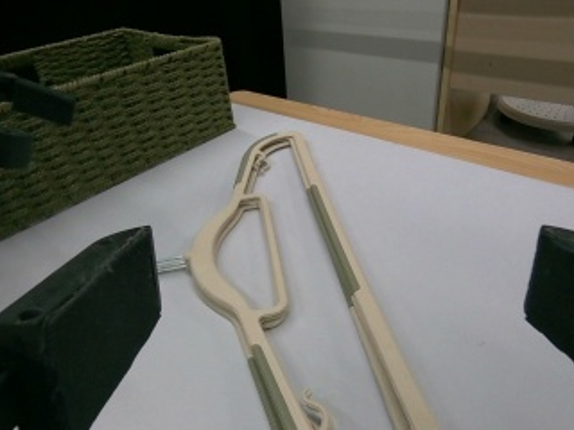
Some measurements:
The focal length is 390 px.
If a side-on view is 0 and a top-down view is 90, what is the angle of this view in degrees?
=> 35
